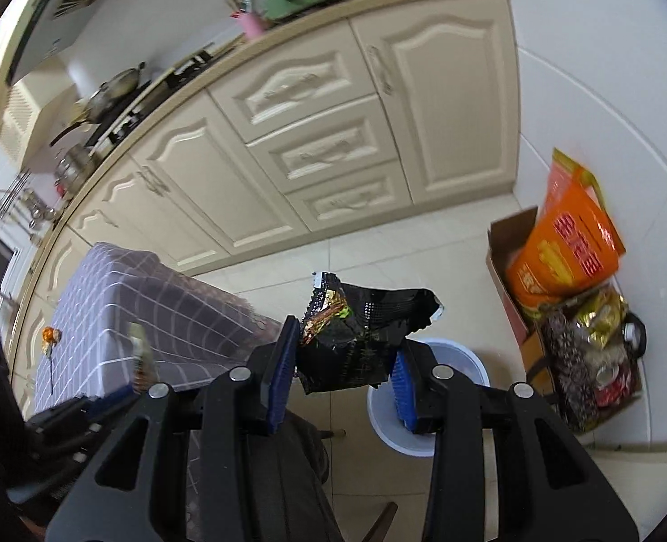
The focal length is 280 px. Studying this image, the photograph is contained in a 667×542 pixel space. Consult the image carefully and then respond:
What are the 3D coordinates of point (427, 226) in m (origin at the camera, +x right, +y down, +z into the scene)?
(0.351, -0.163, 0.981)

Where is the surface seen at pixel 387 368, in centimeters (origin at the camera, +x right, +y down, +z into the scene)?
(2.1, 3.9, 10.4)

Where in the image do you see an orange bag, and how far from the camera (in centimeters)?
(563, 253), 46.8 centimeters

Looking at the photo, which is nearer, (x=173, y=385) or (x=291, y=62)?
(x=173, y=385)

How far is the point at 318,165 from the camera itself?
31.55 inches

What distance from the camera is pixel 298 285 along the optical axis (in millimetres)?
1078

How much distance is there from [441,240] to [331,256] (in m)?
0.427

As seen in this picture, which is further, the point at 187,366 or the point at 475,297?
the point at 475,297

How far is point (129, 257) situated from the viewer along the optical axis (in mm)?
394

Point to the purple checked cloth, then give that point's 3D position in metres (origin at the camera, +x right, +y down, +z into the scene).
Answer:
(128, 298), at (-0.260, 0.040, 0.281)

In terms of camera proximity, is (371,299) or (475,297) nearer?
(371,299)

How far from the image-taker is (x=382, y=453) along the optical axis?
664 millimetres

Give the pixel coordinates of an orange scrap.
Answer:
(50, 334)

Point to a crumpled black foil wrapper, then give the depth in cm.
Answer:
(361, 334), 10.4 cm

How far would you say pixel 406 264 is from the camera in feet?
3.093

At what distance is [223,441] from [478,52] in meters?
0.807

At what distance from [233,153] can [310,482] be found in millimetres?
830

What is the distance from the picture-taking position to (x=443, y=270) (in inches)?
34.60

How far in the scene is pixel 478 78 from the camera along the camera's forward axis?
52.1 cm

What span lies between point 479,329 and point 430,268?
0.270 meters

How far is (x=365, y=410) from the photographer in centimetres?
75.1
